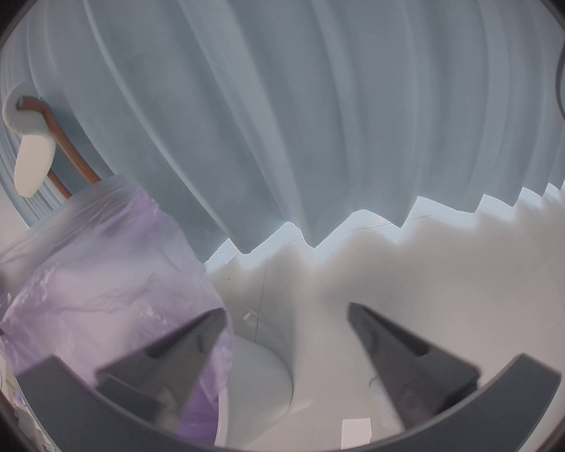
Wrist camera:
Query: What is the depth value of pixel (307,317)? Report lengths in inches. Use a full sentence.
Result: The range from the camera to pixel (307,317) is 13.2 in.
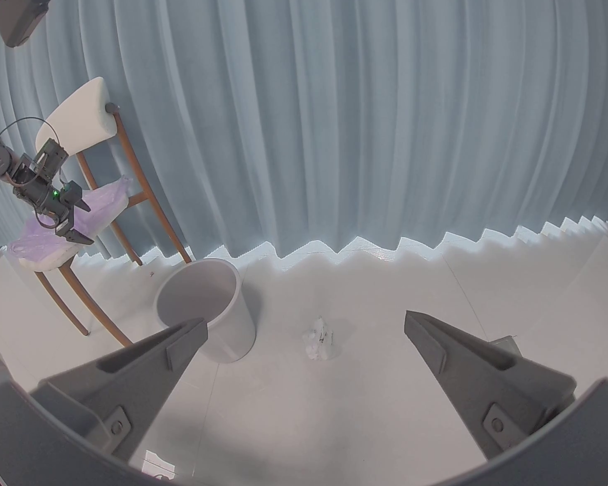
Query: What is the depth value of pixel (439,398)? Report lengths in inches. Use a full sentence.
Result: The range from the camera to pixel (439,398) is 17.0 in.
